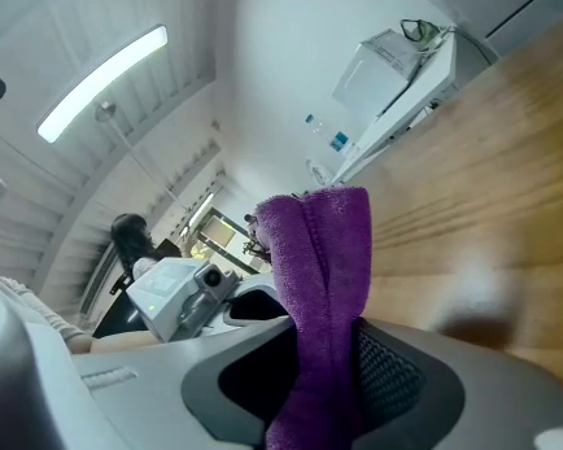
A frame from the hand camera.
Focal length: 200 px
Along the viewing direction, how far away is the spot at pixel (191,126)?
3184 mm.
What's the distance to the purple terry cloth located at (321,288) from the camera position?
91 mm.
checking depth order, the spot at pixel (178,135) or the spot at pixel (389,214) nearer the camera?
The spot at pixel (389,214).
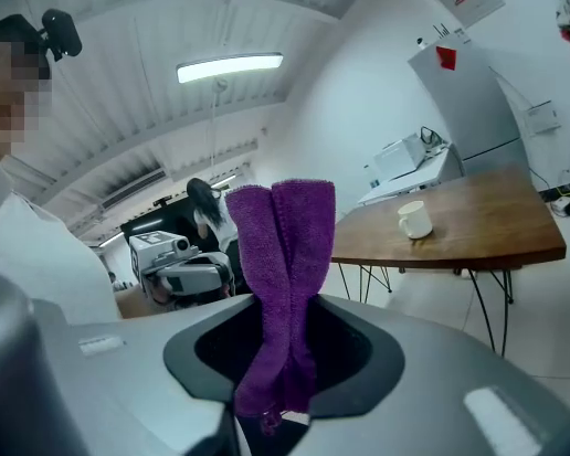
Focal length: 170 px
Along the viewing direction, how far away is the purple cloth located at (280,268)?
90 mm.
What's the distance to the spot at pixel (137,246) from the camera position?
193 mm.
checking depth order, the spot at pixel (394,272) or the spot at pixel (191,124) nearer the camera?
The spot at pixel (394,272).
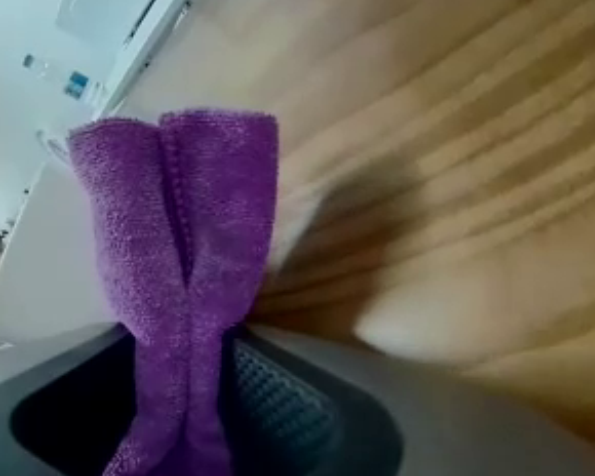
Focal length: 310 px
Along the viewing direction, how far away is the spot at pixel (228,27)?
244 mm.
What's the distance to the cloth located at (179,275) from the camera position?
88 mm.
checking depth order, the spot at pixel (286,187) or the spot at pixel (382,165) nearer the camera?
The spot at pixel (382,165).
